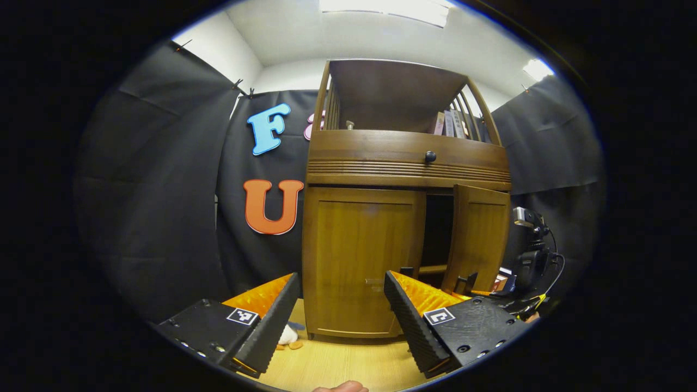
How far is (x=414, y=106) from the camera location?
0.713 metres

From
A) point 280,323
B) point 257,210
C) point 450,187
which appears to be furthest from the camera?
point 257,210

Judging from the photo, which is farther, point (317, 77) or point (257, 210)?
point (317, 77)

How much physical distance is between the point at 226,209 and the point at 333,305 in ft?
2.228

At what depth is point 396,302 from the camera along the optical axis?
0.346 feet

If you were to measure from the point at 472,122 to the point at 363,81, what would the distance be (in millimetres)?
489

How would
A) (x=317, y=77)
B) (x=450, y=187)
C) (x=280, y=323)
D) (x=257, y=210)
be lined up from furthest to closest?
(x=317, y=77), (x=257, y=210), (x=450, y=187), (x=280, y=323)

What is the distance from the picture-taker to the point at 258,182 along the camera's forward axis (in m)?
0.767

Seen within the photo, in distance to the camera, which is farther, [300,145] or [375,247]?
[300,145]

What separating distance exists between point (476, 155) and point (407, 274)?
14.89 inches

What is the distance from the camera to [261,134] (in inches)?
31.10

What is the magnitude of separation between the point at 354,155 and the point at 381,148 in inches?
2.56

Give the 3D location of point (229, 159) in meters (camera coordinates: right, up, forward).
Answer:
(-0.587, 0.217, 0.704)

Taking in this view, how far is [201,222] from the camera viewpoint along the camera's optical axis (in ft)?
1.851

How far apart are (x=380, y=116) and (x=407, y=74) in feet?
1.001

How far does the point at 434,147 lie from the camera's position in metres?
0.365

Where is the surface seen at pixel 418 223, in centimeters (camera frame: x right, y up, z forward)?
(15.8, -6.5, 36.1)

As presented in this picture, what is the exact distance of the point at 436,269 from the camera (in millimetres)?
357

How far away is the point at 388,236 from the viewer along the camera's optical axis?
0.366 metres

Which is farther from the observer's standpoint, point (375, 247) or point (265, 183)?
point (265, 183)

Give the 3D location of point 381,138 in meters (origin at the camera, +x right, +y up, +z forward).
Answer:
(0.080, 0.158, 0.378)

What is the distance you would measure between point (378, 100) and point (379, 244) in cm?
73.3

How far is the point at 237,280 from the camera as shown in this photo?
2.368 feet
